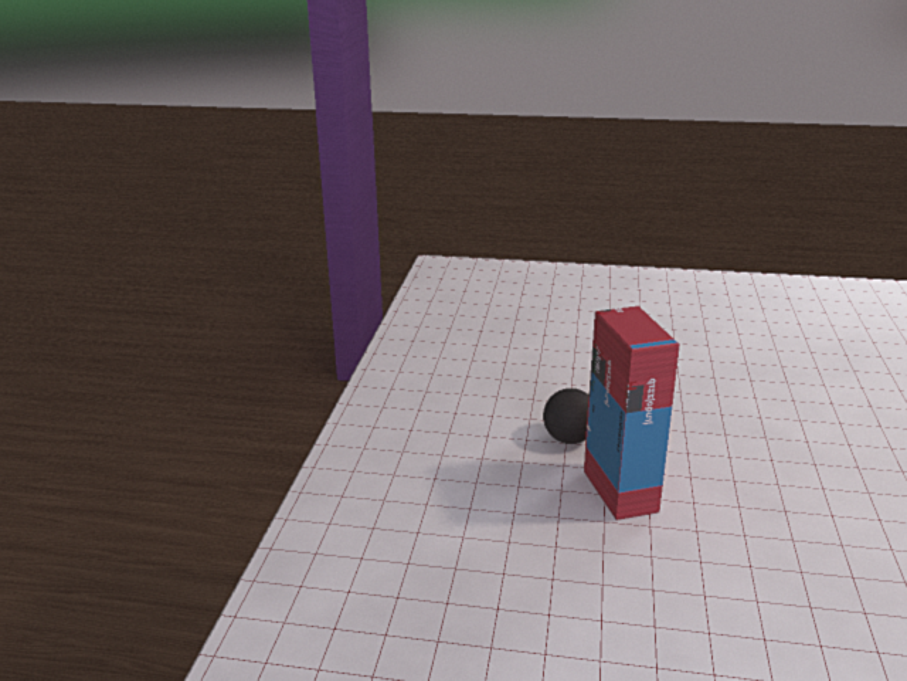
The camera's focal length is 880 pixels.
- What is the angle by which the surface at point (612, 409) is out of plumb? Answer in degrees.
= 0
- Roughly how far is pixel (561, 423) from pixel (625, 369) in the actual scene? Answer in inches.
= 4.3
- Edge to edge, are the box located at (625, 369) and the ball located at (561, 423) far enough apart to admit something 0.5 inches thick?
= Yes.
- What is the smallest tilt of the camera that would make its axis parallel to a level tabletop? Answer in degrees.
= 27
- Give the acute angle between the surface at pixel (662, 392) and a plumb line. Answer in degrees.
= 0
